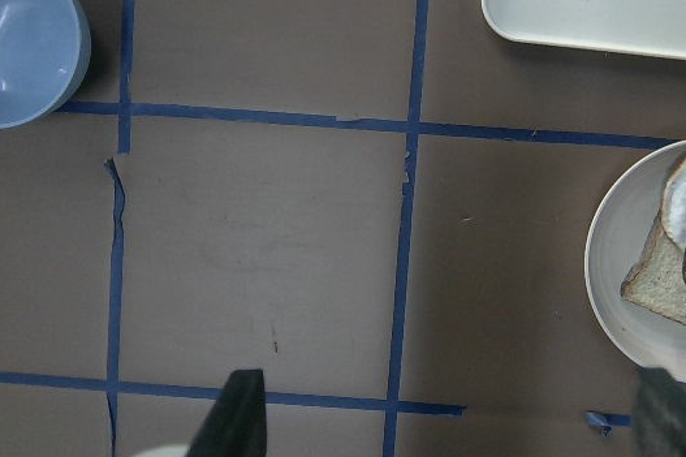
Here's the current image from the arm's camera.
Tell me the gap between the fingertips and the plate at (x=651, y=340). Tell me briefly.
About 41 centimetres.
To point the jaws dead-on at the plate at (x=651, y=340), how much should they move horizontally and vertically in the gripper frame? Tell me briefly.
Go 20 centimetres to the right and 12 centimetres down.
